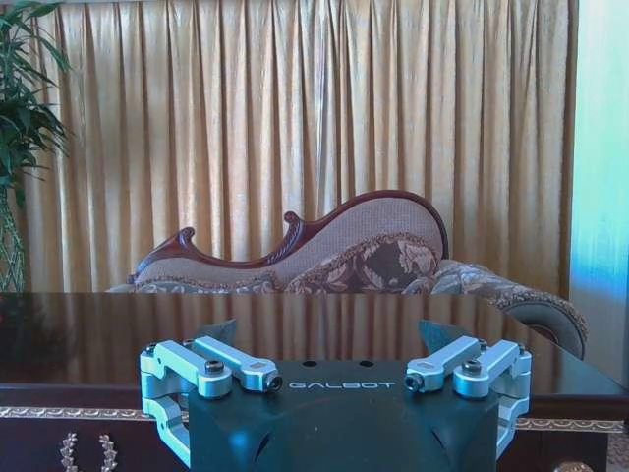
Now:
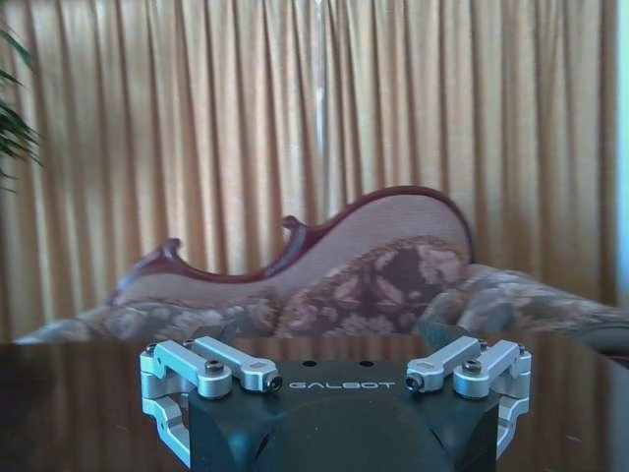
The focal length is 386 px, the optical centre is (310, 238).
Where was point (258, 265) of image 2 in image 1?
[259, 254]
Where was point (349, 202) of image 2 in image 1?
[342, 201]
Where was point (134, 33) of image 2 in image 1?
[155, 42]
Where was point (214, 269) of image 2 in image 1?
[219, 256]
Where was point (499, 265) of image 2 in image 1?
[472, 262]
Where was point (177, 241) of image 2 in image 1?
[190, 229]
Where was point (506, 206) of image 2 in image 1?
[480, 211]
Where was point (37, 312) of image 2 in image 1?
[56, 290]
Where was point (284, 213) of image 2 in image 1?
[284, 209]
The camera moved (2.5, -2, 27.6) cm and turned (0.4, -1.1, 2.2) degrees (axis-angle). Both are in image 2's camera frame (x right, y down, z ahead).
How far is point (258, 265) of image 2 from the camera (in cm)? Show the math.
Match in image 1: (259, 254)
Lens distortion: small
With the camera's turn undone = (259, 254) rotated by (-0.4, 1.1, -2.2) degrees = (267, 258)
Parallax in x = 267 − 258 = 9 px, too small to triangulate
Estimated depth ≈ 230.7 cm
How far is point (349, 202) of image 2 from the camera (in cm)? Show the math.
Match in image 1: (342, 201)
Lens distortion: small
With the camera's turn undone = (342, 201) rotated by (-0.4, 1.1, -2.2) degrees = (348, 202)
Parallax in x = 348 − 349 = -1 px, too small to triangulate
Estimated depth ≈ 223.3 cm
